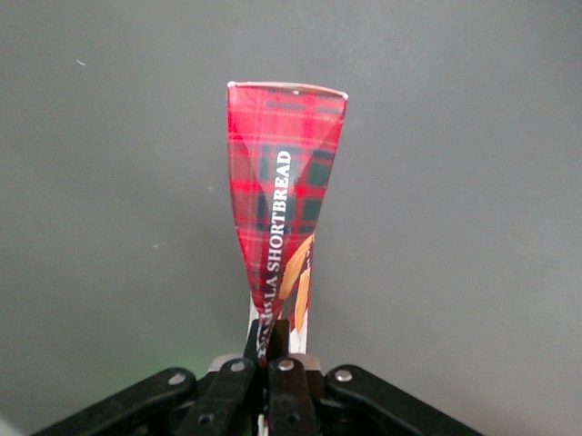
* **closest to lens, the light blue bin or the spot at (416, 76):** not found
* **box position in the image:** (283, 199)
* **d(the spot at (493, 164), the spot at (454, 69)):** 5.0 inches
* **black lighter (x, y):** no black lighter in this image
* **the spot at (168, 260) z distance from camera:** 19.4 inches
